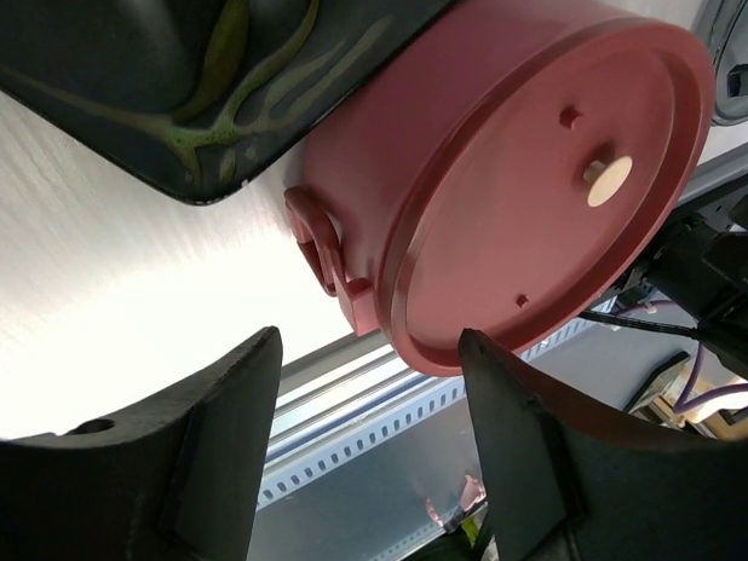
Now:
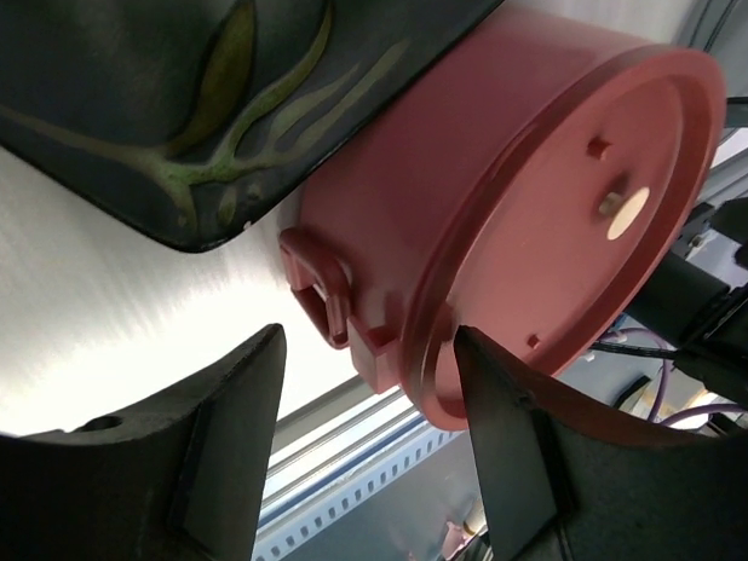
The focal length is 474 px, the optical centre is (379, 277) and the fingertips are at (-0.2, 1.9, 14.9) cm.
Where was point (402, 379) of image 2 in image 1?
[381, 325]
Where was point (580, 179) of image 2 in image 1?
[556, 147]
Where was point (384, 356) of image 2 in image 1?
[359, 301]
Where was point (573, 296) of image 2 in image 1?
[563, 260]
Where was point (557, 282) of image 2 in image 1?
[544, 245]
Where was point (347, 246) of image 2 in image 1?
[339, 204]
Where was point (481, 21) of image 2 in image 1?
out of view
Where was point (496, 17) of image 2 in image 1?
out of view
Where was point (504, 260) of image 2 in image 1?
[478, 221]
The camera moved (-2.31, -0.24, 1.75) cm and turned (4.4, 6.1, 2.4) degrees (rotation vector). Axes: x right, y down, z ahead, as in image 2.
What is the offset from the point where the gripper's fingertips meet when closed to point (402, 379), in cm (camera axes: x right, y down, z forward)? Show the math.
Match in image 1: (381, 325)
Lens distortion: small
With the camera's turn undone = (381, 325) rotated by (-4.4, -6.1, -2.4) degrees = (333, 363)
Disparity in x = 333 - 402 = -69 px
Pixels from centre = 333 - 379 = -46 px
Depth = (focal length * move right - pixels from centre * move ahead) / disparity = (474 * (-2.31) - (-46) * 1.75) / (-69) = (-1094.94 - (-80.5)) / (-69) = -1014.44 / (-69) = 14.7 cm
Right of the camera = (x - centre x) * depth / focal length = (402 - 379) * 14.7 / 474 = 0.7 cm
Down from the camera = (y - centre y) * depth / focal length = (379 - 277) * 14.7 / 474 = 3.2 cm
Offset = (right, down, depth) - fingertips = (0.7, 3.2, 14.7) - (-0.2, 1.9, 14.9) = (0.9, 1.3, -0.2) cm
Between the fingers? yes
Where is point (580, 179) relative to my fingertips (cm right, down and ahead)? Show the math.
Match in image 1: (556, 147)
Lens distortion: small
With the camera's turn undone = (556, 147) rotated by (-4.4, -6.1, -2.4) degrees = (493, 183)
Disparity in x = 493 - 580 = -87 px
Pixels from centre = 493 - 379 = 114 px
Depth = (focal length * move right - pixels from centre * move ahead) / disparity = (474 * (-2.31) - 114 * 1.75) / (-87) = (-1094.94 - 199.5) / (-87) = -1294.44 / (-87) = 14.9 cm
Right of the camera = (x - centre x) * depth / focal length = (580 - 379) * 14.9 / 474 = 6.3 cm
Down from the camera = (y - centre y) * depth / focal length = (179 - 277) * 14.9 / 474 = -3.1 cm
Offset = (right, down, depth) - fingertips = (6.3, -3.1, 14.9) - (-0.2, 1.9, 14.9) = (6.5, -5.0, 0.0) cm
Between the fingers? no
